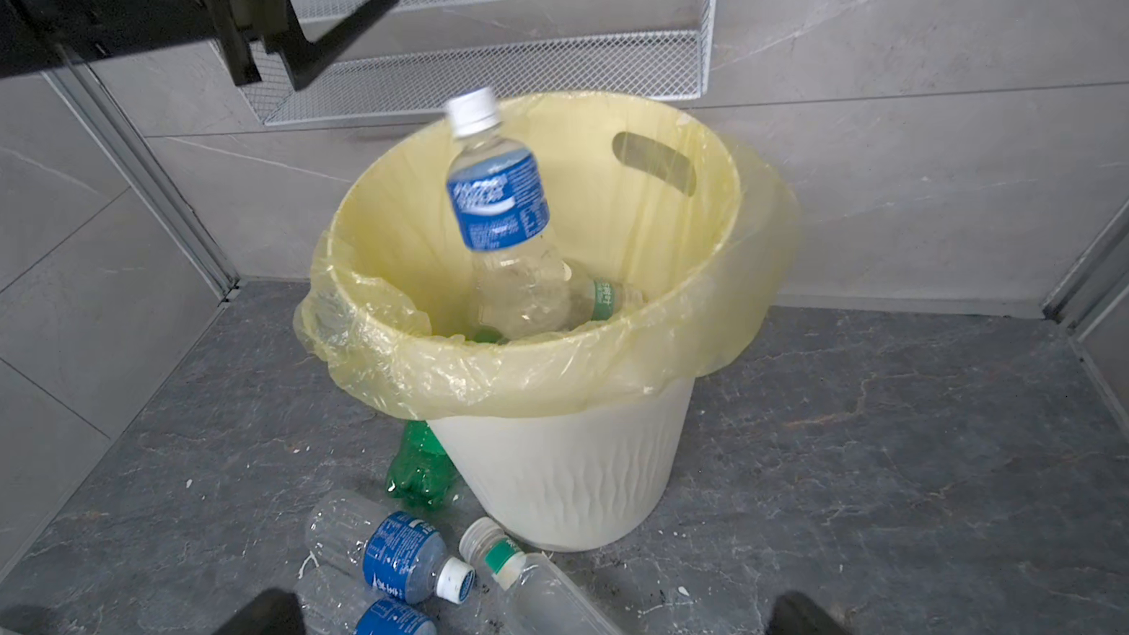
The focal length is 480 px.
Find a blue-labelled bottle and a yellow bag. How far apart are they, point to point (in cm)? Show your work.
Blue-labelled bottle: pixel (379, 543), depth ~ 42.5 cm
Yellow bag: pixel (672, 213), depth ~ 39.3 cm
Offset in the image plane ~ 36.2 cm
Depth offset = 42.5 - 39.3 = 3.2 cm
Distance = sqrt(offset in the image plane**2 + depth offset**2) = sqrt(36.2**2 + 3.2**2) = 36.3 cm
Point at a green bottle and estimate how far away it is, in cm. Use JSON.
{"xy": [422, 474], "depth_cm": 47.3}
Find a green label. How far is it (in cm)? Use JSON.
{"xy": [503, 549], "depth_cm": 42.1}
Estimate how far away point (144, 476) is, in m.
0.592
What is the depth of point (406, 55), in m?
0.527
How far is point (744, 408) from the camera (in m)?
0.525
